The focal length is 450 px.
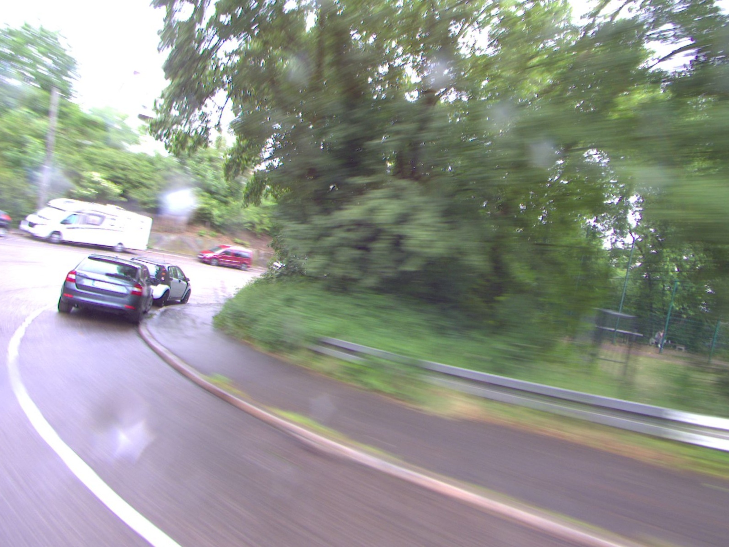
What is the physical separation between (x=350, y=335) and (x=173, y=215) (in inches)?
1600

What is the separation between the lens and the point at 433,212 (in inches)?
310

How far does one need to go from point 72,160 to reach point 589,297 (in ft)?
132

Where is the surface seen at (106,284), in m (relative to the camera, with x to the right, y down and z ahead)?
(-5.86, 0.26, 10.57)

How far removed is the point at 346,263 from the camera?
885 centimetres

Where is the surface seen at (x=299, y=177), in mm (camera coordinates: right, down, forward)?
(-1485, -2129, 10541)

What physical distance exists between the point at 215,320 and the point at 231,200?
3541 centimetres

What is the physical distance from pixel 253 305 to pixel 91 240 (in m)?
24.8

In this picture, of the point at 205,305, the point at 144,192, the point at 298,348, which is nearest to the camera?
the point at 298,348

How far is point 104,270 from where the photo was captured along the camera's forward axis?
10.6m

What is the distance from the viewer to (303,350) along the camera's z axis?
26.4 feet

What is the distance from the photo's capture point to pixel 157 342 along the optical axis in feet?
29.0

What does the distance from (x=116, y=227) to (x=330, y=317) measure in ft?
93.6

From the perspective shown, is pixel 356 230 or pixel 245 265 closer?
pixel 356 230

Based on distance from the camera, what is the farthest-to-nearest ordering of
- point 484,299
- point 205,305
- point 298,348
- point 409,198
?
point 205,305
point 484,299
point 298,348
point 409,198

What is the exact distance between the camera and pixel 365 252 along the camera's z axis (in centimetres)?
1066

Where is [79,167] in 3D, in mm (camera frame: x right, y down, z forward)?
(-22000, -7911, 36403)

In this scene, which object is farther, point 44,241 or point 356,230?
point 44,241

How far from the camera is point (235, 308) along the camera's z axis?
11162 millimetres

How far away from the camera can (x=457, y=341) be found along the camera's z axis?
25.5 feet

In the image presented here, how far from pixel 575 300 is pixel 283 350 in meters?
5.95

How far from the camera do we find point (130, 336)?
384 inches

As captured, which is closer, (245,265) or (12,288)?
(12,288)
